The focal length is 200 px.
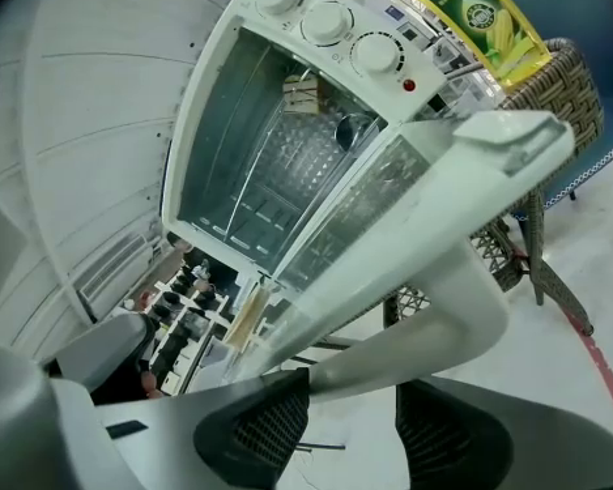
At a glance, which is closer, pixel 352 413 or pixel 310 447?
pixel 310 447

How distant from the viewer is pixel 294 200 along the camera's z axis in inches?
21.62

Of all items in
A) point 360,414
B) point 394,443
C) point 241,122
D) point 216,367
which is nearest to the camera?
point 241,122

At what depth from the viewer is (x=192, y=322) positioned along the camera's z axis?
247.5 cm

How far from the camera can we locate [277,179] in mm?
528

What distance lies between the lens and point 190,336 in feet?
7.66

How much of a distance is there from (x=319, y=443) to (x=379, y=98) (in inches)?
57.56

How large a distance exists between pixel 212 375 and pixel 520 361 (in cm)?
145.5

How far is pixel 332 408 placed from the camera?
3.176ft

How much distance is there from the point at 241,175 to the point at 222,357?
2.58m

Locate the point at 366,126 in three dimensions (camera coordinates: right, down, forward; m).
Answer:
(0.080, -0.177, 0.262)

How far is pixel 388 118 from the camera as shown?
0.610 feet

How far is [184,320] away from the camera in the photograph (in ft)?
8.01

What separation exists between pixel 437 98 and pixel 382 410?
42.00 inches

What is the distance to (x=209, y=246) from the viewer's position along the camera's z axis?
370 millimetres

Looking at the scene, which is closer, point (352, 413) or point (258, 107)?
point (258, 107)

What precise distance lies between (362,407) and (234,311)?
2556 millimetres

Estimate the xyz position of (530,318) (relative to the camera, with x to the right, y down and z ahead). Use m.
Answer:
(0.687, 0.211, 0.338)

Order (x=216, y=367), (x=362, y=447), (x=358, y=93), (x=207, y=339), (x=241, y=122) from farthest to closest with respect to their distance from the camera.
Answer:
(x=207, y=339)
(x=216, y=367)
(x=362, y=447)
(x=241, y=122)
(x=358, y=93)

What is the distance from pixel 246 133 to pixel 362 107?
0.25m

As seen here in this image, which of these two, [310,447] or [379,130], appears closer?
[379,130]

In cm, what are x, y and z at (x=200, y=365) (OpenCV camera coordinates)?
(-139.3, 142.9, 213.0)

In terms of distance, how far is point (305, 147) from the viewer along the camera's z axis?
0.46 m
